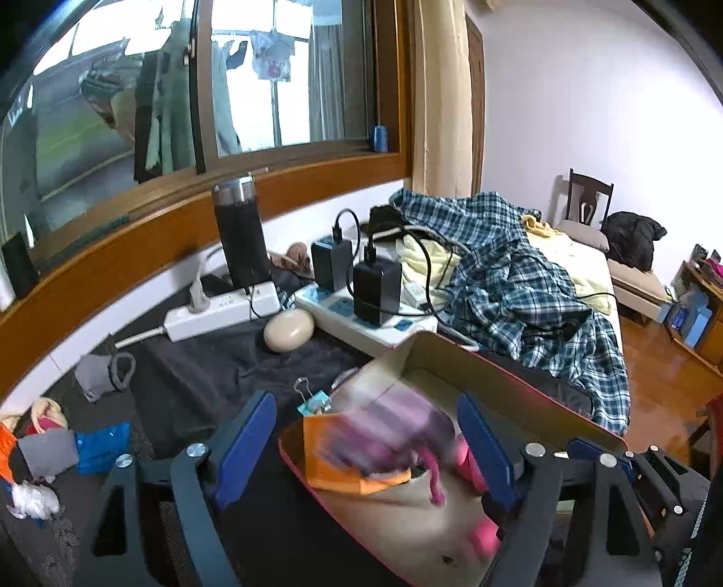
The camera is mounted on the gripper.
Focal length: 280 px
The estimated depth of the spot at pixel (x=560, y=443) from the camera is 19.6 cm.
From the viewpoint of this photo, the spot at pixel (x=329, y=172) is 71.4 cm away.
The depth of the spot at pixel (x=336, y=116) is 81.9 cm.
